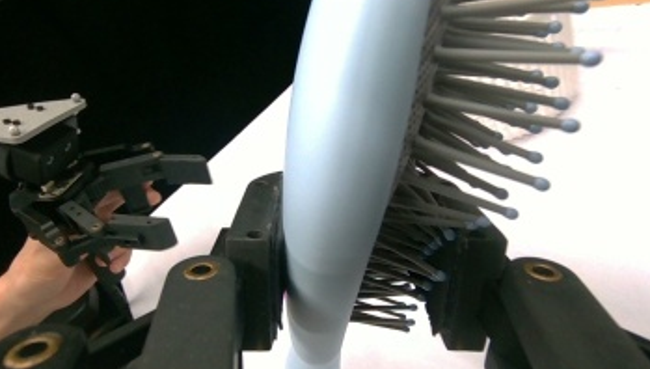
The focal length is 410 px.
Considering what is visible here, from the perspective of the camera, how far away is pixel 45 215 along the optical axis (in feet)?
0.895

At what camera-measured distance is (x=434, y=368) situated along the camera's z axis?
0.219m

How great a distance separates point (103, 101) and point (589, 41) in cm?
102.5

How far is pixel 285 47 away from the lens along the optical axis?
1.282 meters

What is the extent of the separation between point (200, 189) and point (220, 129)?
71.6cm

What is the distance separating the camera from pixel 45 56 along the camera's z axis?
0.909 meters

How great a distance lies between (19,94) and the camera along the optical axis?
897 mm

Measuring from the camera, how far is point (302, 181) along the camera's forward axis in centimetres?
6.5

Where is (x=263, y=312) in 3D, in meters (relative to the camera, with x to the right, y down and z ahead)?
(-0.012, 0.025, 0.078)

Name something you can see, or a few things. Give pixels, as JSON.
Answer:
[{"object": "bristles", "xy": [488, 112]}]

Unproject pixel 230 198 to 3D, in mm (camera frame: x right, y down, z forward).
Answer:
(-111, 16, 467)

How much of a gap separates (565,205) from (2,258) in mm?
1188

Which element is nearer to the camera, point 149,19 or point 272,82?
point 149,19

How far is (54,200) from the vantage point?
27.4 cm

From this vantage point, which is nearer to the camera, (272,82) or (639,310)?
(639,310)

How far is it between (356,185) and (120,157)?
12.23 inches

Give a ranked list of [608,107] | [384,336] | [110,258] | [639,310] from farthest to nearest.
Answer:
1. [110,258]
2. [608,107]
3. [384,336]
4. [639,310]

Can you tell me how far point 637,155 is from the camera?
0.249 metres
